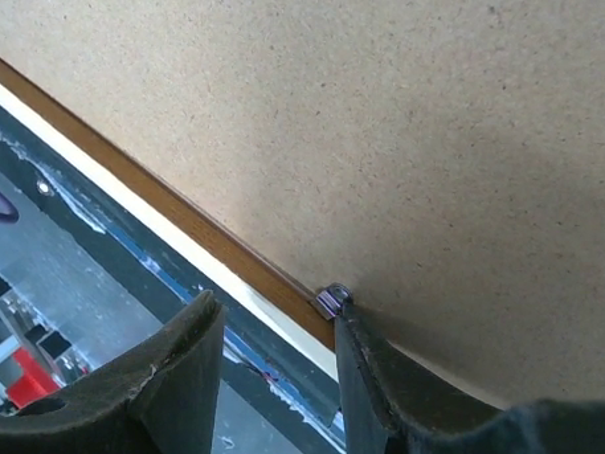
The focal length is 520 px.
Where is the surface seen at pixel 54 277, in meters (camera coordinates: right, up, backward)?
(-0.217, -0.044, -0.450)

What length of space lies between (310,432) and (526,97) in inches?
8.60

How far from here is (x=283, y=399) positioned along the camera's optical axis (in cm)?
24.9

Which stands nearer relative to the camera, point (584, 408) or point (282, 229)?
point (584, 408)

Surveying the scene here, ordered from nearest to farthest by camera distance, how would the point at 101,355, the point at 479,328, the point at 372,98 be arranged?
1. the point at 372,98
2. the point at 479,328
3. the point at 101,355

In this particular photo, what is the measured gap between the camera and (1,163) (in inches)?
12.68

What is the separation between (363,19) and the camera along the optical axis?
0.087m

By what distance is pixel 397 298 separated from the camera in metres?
0.131

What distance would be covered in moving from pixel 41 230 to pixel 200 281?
7.71 inches

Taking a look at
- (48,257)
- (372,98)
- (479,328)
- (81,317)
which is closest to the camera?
(372,98)

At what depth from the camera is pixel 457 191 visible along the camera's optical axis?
9.7cm

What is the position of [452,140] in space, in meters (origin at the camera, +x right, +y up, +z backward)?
(0.026, 0.015, -0.091)

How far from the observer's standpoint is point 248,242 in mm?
163

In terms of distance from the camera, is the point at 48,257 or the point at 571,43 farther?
the point at 48,257

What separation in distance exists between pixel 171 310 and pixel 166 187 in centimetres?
12.9

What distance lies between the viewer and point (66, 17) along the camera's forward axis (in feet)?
0.482

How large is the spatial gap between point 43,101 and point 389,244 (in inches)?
5.58

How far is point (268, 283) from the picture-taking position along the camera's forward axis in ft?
0.531

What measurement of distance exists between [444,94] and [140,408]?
69mm

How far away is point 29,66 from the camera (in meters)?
0.183

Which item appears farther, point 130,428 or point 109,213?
point 109,213

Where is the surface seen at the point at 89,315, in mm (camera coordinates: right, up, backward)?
(-187, -78, -450)

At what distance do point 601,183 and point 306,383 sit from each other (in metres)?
0.170
